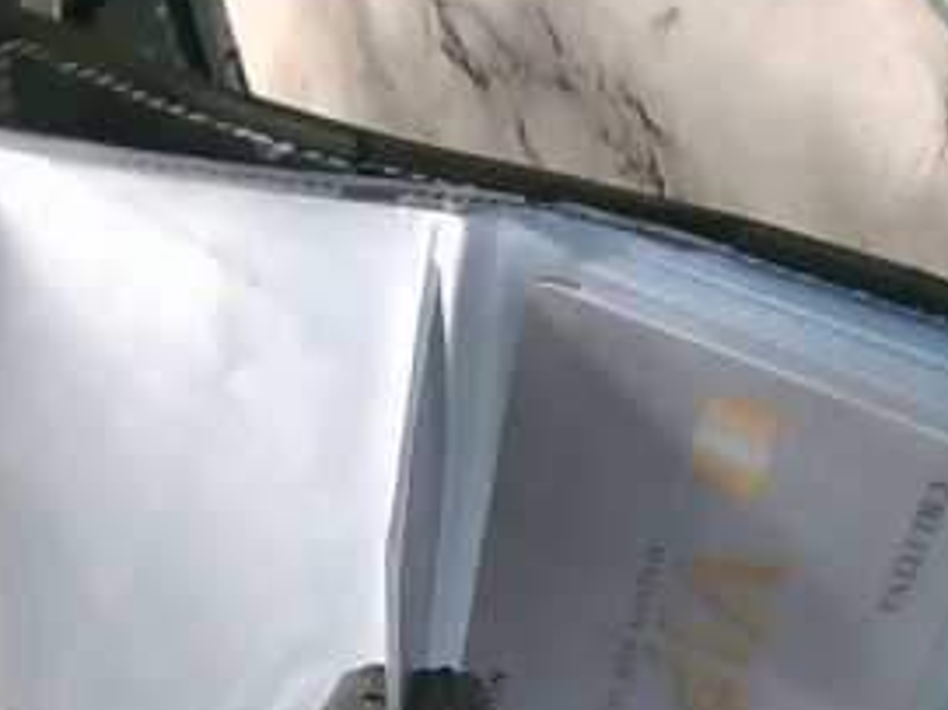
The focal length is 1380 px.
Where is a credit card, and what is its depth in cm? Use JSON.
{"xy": [729, 543], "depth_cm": 15.0}
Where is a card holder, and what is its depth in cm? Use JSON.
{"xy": [54, 82], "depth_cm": 16.9}
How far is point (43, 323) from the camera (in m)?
0.163
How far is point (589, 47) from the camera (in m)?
0.224
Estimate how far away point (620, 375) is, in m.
0.147
